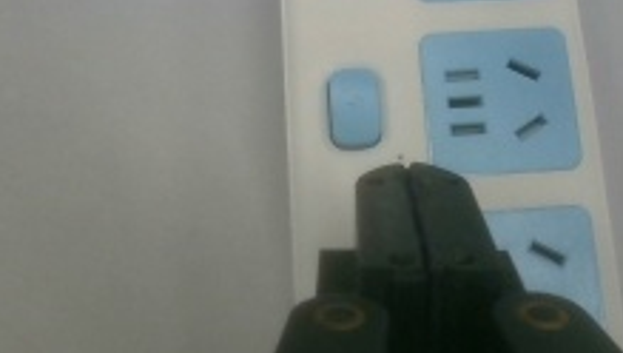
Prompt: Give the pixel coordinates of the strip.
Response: [433, 18]

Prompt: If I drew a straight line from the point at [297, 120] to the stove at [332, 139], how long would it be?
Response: not in the image

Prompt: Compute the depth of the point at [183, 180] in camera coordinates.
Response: around 0.167 m

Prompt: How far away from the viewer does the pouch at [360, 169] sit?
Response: not in this picture

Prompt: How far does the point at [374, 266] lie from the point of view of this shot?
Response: around 0.083 m

